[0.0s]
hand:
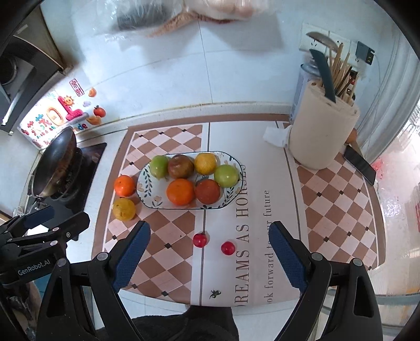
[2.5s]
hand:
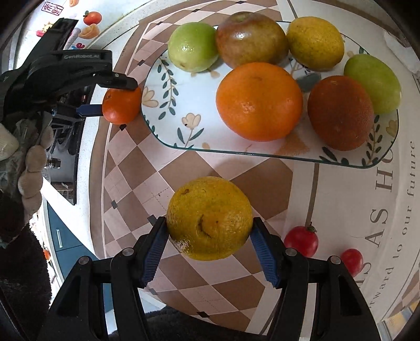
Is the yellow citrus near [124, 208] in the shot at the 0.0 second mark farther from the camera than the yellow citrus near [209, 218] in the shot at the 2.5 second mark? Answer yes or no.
yes

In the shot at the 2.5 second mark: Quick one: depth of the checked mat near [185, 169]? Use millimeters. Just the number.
167

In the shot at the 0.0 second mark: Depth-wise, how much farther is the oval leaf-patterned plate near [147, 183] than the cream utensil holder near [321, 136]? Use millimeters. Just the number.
128

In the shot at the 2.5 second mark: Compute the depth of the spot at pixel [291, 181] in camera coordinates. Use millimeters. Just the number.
129

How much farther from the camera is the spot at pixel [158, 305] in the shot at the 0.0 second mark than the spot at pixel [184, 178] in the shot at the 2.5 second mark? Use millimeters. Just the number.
694

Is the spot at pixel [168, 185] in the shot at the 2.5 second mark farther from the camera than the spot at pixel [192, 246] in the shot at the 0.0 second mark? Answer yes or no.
no

